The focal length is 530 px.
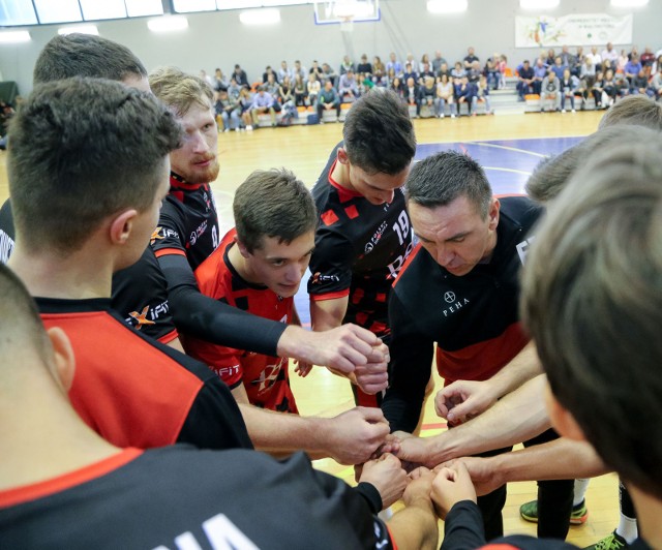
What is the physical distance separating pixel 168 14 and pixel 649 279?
2657 centimetres

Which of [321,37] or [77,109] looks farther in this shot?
[321,37]

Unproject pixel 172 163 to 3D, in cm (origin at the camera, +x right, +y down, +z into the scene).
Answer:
(-83, -58, 279)

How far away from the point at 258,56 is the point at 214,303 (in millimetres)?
24364

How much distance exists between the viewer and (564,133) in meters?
15.6

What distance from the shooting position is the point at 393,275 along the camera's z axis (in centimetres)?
402

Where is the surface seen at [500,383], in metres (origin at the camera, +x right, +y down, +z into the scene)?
(0.73, 0.47, 2.30)

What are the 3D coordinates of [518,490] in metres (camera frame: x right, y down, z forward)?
(1.30, 1.49, 3.68)

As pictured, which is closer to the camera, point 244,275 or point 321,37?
point 244,275

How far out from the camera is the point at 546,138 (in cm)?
1527

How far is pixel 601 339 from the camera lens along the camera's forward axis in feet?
2.56

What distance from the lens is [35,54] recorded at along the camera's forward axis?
24.1m

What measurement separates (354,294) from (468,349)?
148 centimetres

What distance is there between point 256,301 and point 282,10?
2408cm

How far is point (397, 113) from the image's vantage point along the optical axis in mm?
3129

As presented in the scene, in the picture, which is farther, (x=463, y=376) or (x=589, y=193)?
(x=463, y=376)

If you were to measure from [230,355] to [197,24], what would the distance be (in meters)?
25.0

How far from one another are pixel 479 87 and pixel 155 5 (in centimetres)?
1432

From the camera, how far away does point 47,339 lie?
1075mm

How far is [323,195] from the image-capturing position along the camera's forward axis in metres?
3.56

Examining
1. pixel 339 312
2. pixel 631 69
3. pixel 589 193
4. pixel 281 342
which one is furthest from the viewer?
pixel 631 69

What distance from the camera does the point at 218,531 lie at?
2.97 feet

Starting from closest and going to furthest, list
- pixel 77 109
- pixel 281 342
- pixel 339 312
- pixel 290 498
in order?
1. pixel 290 498
2. pixel 77 109
3. pixel 281 342
4. pixel 339 312
